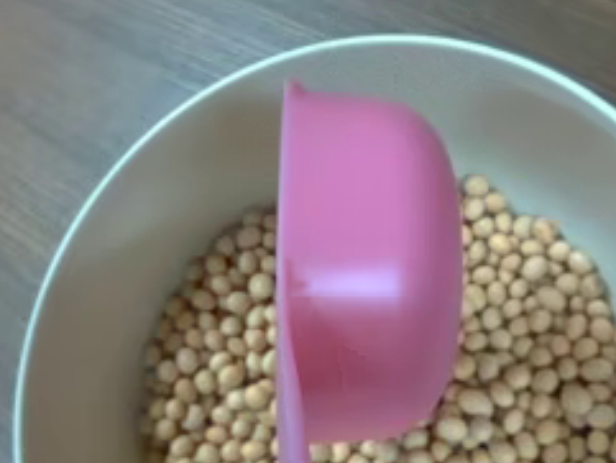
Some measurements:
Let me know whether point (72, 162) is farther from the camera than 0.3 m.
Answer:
Yep.
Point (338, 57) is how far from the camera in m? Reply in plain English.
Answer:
I'd say 0.21 m.
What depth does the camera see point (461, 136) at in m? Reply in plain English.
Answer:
It's about 0.22 m away.
